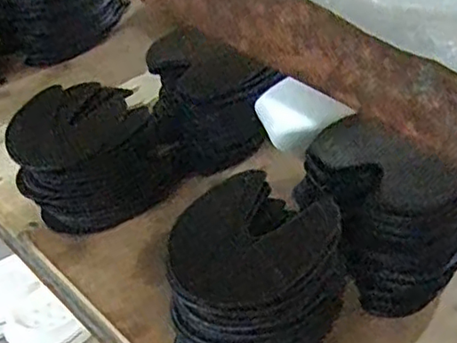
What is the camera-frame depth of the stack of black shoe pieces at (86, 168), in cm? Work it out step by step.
Edge pixels: (39, 92), (138, 215)
Actual span across the view ≈ 13.2 cm
Apparent span = √((138 − 39)² + (215 − 92)²) = 158 px
Focal length ≈ 620 px
Depth = focal length × actual span / apparent span = 620 × 13.2 / 158 = 51.8 cm
